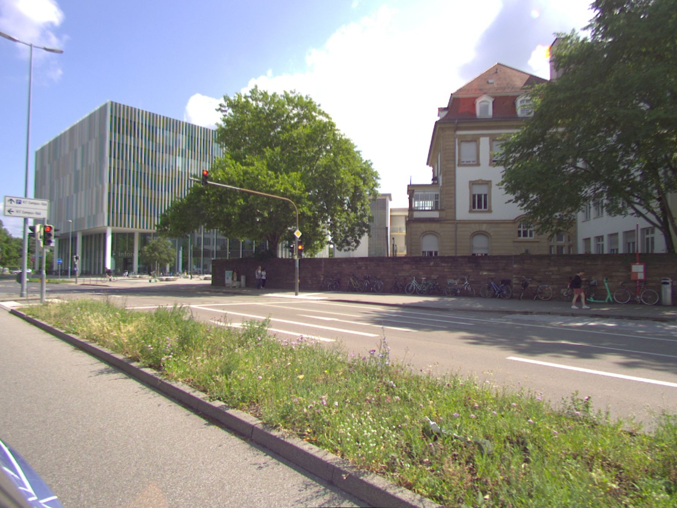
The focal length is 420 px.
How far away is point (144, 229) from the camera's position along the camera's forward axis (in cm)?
7299

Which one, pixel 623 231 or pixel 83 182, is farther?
pixel 83 182

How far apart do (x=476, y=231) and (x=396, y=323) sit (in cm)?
2901

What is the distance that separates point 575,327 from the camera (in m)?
12.7

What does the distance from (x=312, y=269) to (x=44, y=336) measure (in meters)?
22.1

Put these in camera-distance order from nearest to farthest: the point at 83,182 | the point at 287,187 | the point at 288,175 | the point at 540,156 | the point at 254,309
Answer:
the point at 254,309 → the point at 540,156 → the point at 287,187 → the point at 288,175 → the point at 83,182

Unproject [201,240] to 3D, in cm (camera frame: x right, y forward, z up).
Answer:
(-2528, 7857, 246)

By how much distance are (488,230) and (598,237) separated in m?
8.83

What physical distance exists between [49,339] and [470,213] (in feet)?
119

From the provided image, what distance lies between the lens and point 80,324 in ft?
31.0

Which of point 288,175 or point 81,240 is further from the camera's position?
point 81,240

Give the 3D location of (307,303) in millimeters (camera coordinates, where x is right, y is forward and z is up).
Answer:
(-1528, 20912, -2383)

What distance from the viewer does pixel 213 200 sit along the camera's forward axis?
28.8m

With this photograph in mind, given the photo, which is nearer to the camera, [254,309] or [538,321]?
[538,321]

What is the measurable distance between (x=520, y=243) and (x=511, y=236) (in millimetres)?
1023

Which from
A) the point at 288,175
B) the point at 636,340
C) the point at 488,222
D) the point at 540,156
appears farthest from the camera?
the point at 488,222

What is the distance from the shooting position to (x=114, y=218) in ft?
228

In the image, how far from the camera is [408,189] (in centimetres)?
4562

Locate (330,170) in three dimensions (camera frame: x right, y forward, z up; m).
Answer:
(-0.58, 31.15, 5.99)

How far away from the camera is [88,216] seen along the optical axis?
74.0 m

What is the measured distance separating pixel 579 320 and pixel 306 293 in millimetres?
17861

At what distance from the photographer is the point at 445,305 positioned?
1903 cm

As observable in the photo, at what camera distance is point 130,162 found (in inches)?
2822
